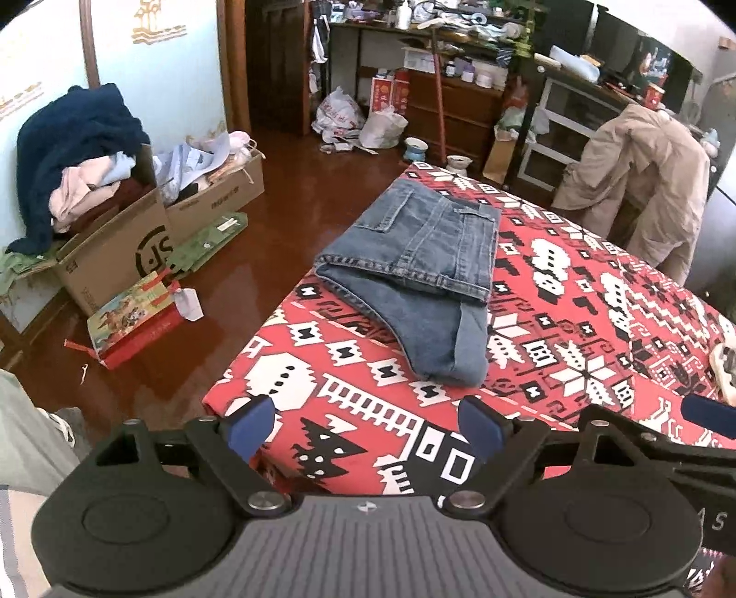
Give me the depth of the denim jeans at <428, 272>. About 35.1 centimeters.
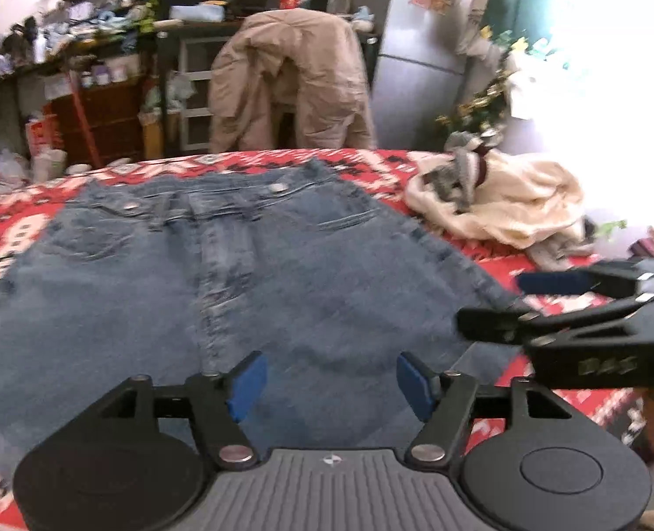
Give me the depth of the red patterned blanket at <377, 170>. About 47.5 centimeters.
